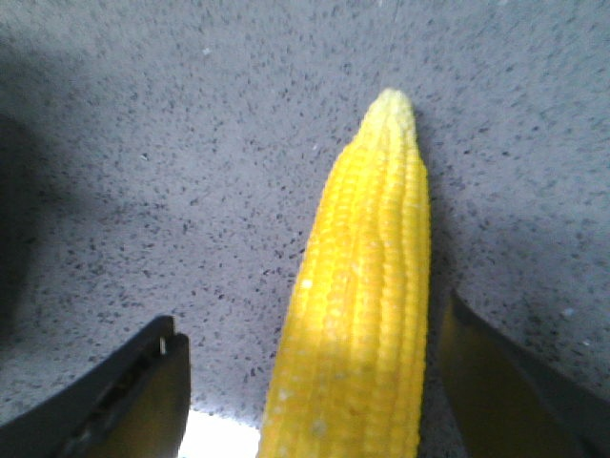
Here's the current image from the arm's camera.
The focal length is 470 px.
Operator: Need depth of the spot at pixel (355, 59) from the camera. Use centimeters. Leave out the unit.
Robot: 24.0
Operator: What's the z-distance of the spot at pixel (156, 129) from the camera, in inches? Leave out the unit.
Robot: 9.7
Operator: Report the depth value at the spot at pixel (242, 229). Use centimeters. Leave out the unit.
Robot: 22.0
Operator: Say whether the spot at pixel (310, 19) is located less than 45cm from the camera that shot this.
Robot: yes
